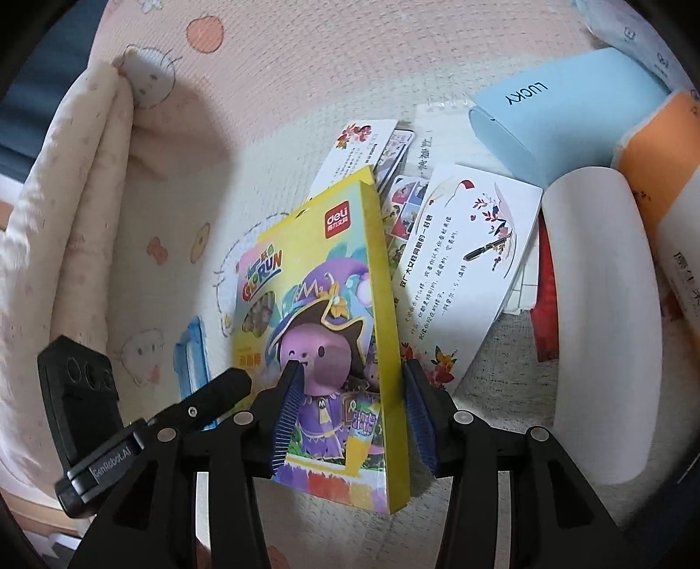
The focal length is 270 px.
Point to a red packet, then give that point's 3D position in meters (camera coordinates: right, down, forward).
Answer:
[545, 315], at (0.081, 0.009, 0.089)

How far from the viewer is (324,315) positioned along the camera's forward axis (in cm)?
13.4

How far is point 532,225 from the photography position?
0.094 m

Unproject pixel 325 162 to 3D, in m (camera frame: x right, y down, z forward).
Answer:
(-0.019, -0.102, 0.189)

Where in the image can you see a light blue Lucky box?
(565, 114)

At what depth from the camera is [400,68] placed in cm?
15.4

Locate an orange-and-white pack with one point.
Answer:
(656,149)

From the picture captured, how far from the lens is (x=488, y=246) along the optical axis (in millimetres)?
107

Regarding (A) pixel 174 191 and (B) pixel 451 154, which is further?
(A) pixel 174 191

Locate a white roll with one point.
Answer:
[604,315]

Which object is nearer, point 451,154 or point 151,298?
point 451,154

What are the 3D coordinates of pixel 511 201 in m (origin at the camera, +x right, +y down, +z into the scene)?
(0.074, -0.043, 0.102)

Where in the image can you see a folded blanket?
(66, 219)

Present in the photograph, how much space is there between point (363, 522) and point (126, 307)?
0.505m

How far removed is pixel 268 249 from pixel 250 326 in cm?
5.5

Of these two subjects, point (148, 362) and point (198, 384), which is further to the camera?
point (148, 362)

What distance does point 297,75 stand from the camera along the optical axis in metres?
0.195

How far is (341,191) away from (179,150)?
403mm

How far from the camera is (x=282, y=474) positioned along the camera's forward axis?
135mm

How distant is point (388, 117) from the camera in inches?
6.24

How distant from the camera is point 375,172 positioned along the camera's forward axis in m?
0.152

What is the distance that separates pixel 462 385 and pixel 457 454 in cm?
4.9
